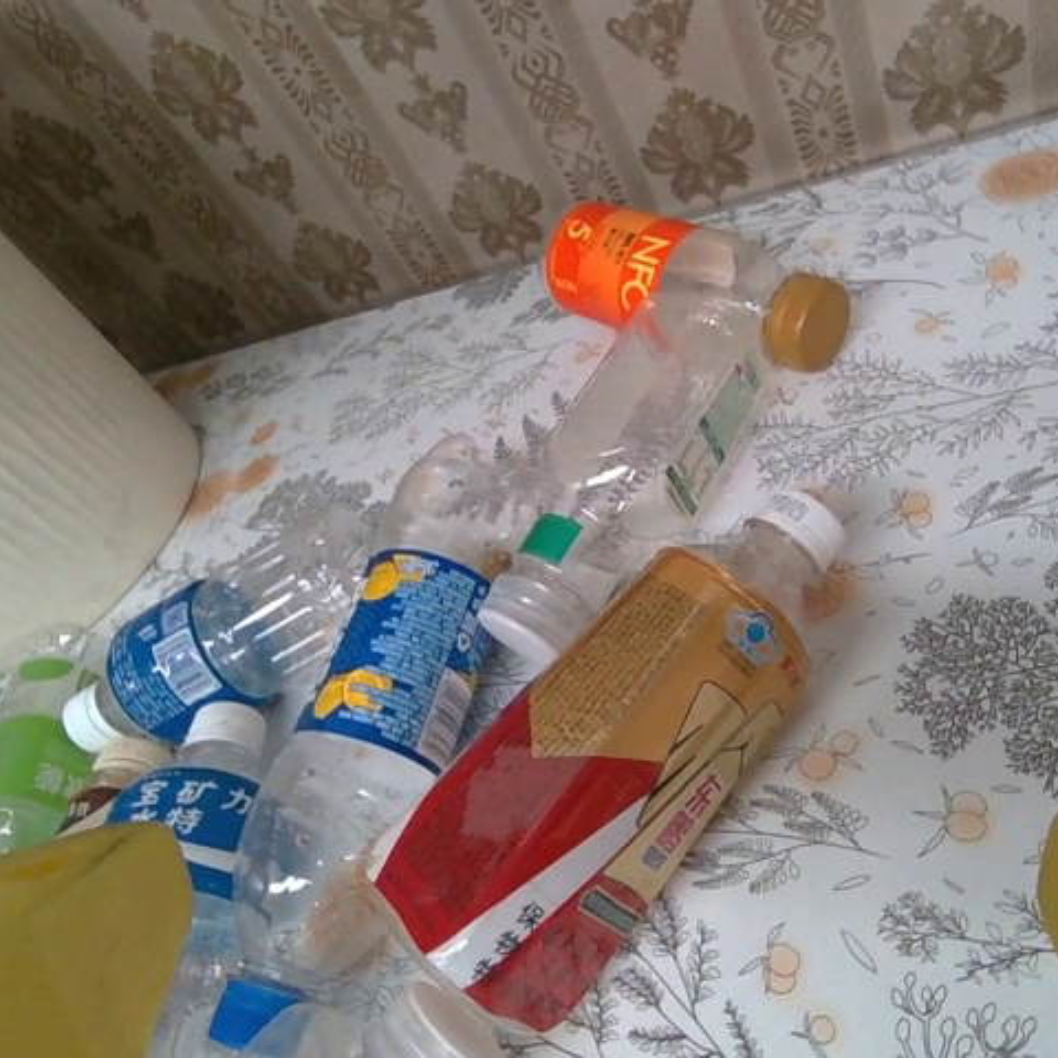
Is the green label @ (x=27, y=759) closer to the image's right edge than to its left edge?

no

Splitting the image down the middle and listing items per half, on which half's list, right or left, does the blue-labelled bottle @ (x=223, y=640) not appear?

right

